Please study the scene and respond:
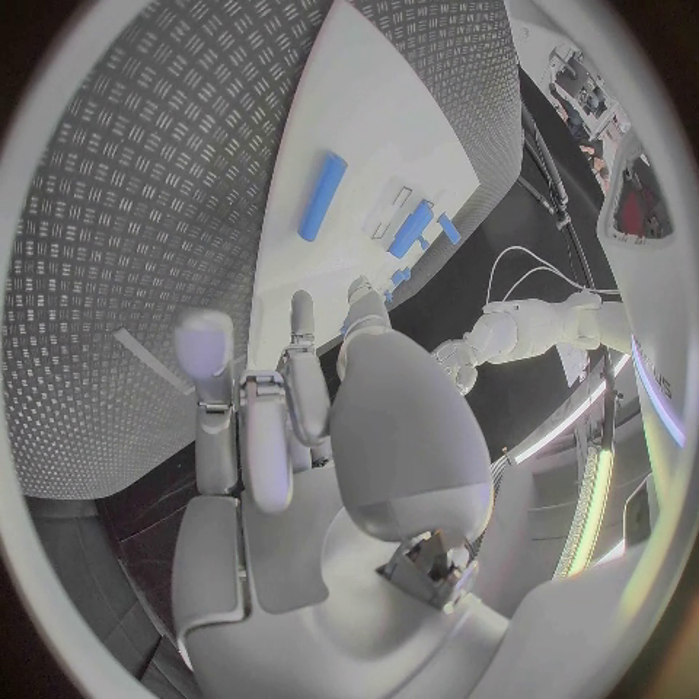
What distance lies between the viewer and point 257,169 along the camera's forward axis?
0.280 feet

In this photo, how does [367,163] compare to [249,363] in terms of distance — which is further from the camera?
[249,363]

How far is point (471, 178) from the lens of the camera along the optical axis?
0.23 m

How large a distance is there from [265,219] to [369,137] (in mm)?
83

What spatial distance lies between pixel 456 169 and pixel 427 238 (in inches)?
5.05

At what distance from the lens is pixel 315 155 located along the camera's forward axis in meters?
0.10

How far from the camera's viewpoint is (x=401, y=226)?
0.642 feet

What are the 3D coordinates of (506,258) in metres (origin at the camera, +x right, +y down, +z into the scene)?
(0.613, -0.268, 0.549)

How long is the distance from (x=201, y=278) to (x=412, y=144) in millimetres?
187

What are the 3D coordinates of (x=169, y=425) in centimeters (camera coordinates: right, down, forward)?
(-25.7, 9.4, 21.6)

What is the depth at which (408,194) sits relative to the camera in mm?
159

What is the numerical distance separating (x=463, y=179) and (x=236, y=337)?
36.0cm

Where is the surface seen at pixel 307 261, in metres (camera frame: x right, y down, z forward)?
(-0.032, -0.065, 0.174)

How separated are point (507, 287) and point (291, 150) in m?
0.83

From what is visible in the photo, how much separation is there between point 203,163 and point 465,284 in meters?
0.86

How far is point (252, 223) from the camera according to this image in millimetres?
111

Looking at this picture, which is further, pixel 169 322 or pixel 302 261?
pixel 302 261

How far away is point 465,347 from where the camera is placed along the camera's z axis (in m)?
0.40

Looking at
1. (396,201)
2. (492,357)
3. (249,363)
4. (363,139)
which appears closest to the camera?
(363,139)

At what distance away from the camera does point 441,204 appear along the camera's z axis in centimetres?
24.5

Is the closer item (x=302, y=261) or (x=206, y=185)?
(x=206, y=185)

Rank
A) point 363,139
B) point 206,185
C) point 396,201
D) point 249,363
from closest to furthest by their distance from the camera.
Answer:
point 206,185, point 363,139, point 396,201, point 249,363

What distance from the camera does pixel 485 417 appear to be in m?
0.82
